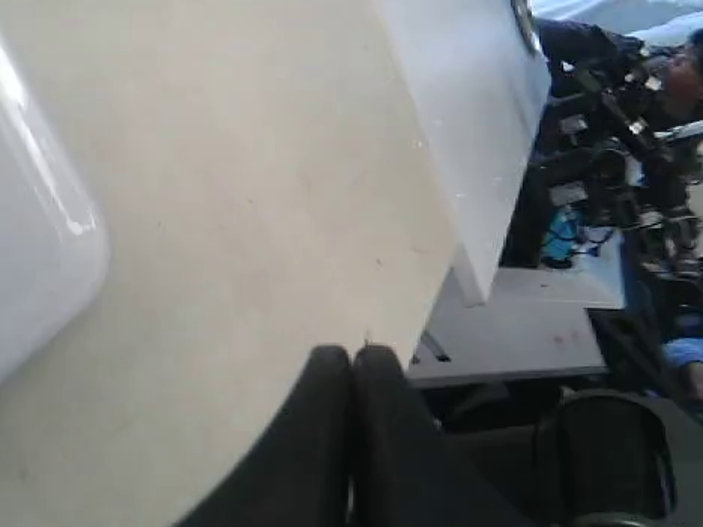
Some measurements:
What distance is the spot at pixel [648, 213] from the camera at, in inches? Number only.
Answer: 56.8
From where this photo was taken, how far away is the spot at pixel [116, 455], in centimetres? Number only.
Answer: 32.0
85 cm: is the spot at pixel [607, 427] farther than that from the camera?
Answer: No.
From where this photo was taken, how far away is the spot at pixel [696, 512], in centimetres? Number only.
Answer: 43.2
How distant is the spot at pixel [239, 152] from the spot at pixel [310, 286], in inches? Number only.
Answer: 4.1
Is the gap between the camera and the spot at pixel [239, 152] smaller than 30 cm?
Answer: No.
